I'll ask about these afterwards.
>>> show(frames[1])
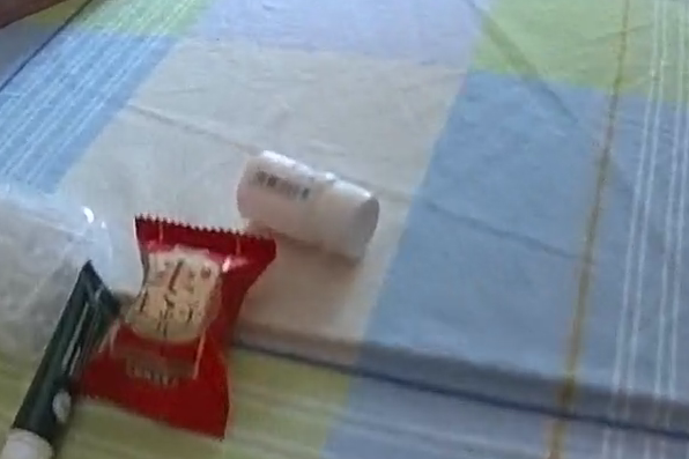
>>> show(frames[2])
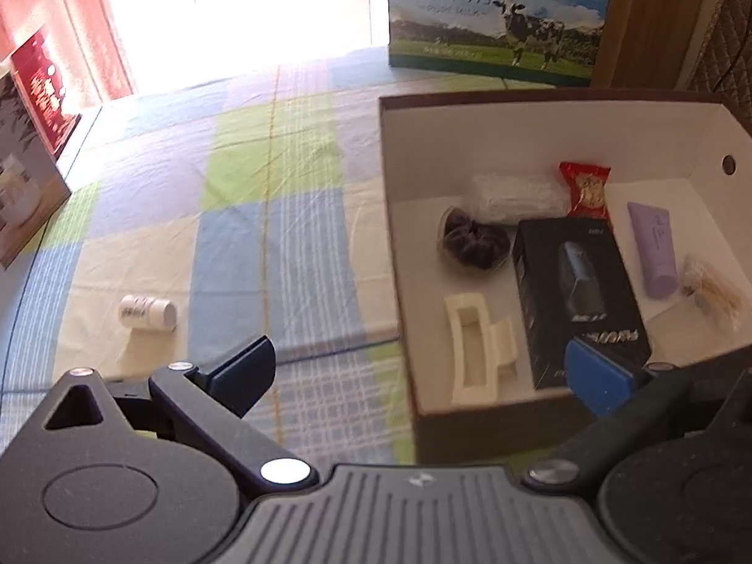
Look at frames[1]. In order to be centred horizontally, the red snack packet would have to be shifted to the right.
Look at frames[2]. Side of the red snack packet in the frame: right.
